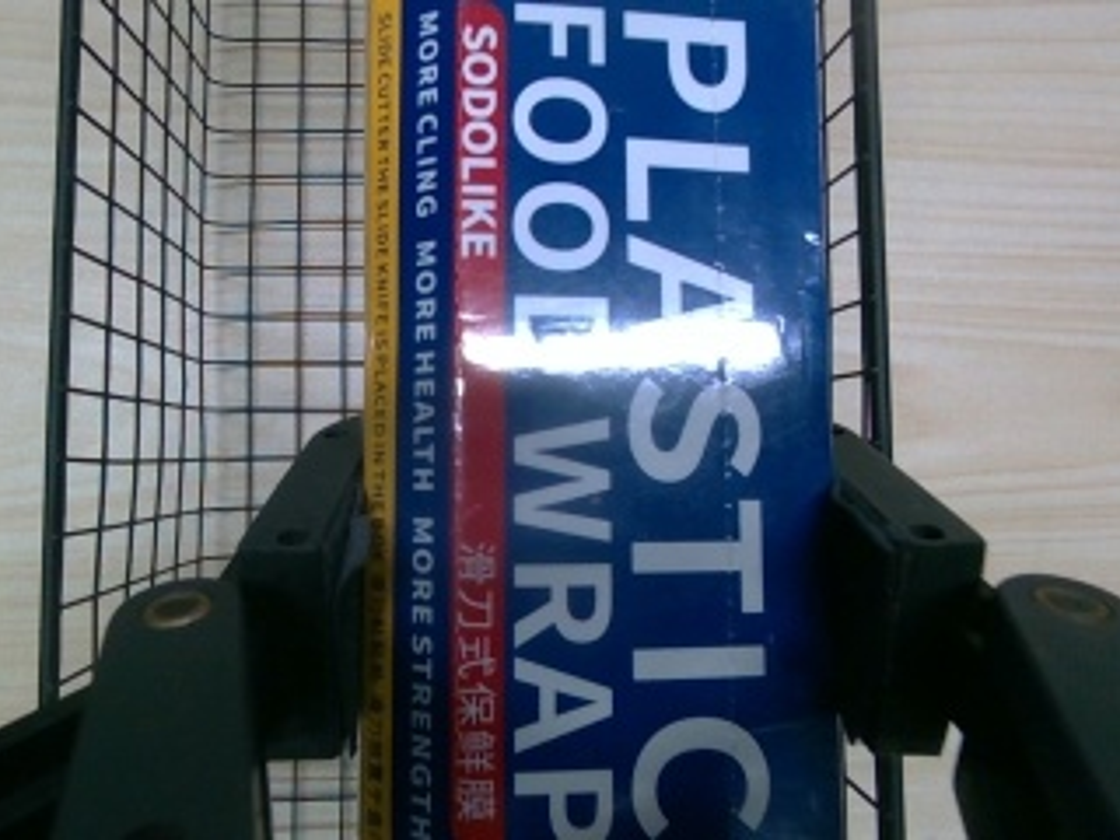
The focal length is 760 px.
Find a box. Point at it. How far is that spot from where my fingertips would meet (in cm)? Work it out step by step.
Where the fingertips would meet: at (569, 470), depth ≈ 11.4 cm
Box: at (600, 376), depth ≈ 6.8 cm
Forward = object depth - fingertip depth = 6.8 - 11.4 = -4.6 cm
Right of the fingertips ≈ -0.1 cm
Down from the fingertips ≈ -1.1 cm
Distance = sqrt(forward^2 + right^2 + down^2) = sqrt((-4.6)^2 + (-0.1)^2 + (-1.1)^2) = 4.7 cm
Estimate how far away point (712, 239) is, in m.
0.070
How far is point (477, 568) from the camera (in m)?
0.066
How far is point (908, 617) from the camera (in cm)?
6.4
